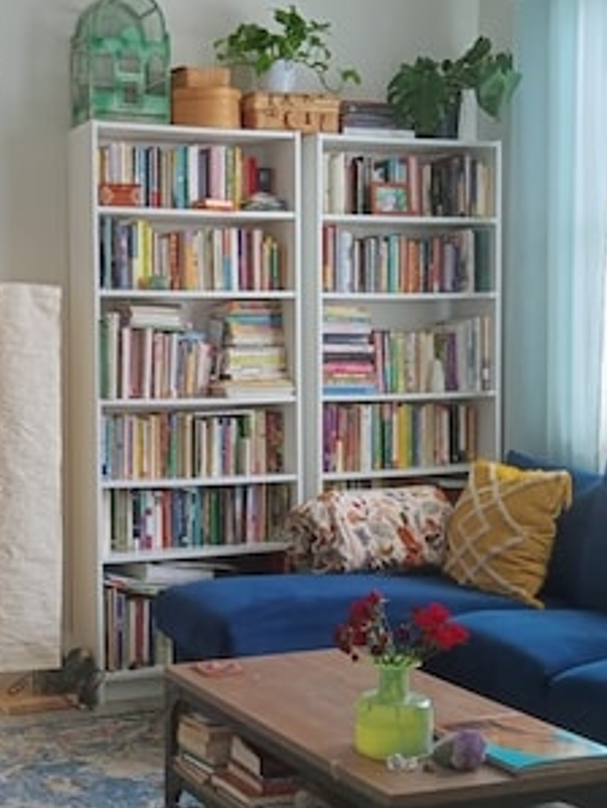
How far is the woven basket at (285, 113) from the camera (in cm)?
489.1
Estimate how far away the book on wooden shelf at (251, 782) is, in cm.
306.8
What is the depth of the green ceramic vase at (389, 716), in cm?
267.2
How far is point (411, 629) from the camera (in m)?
2.71
